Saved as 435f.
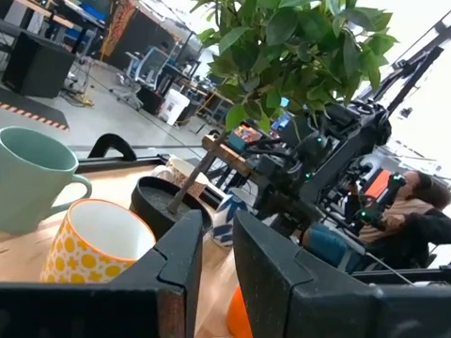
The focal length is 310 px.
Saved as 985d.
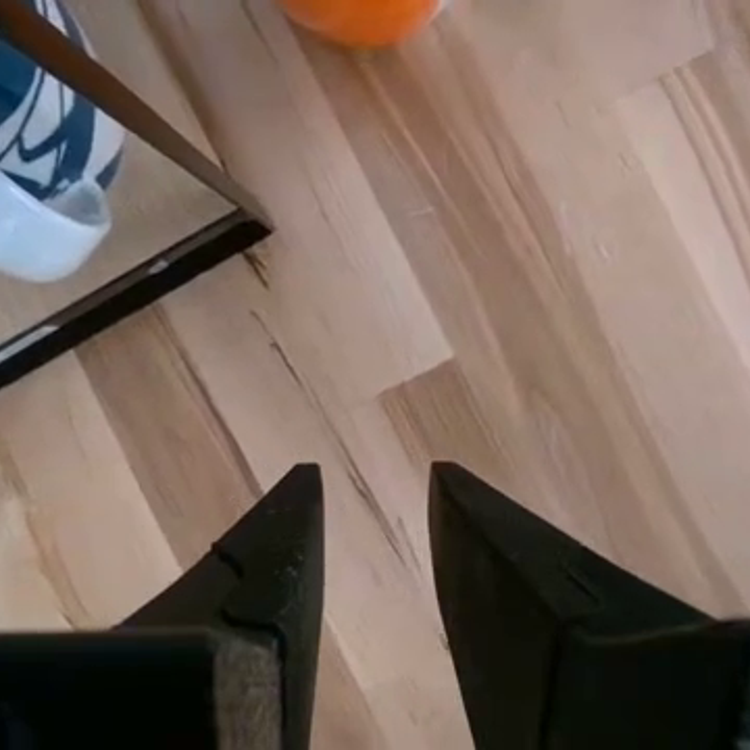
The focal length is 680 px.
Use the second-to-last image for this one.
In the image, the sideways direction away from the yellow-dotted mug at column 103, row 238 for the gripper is right.
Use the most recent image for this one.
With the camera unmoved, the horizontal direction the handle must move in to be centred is right.
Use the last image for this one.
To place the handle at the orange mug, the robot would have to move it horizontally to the right in the image.
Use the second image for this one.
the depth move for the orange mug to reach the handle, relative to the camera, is closer
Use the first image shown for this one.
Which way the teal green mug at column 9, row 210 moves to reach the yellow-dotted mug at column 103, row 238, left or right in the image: right.
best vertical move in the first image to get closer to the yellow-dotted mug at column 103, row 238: down
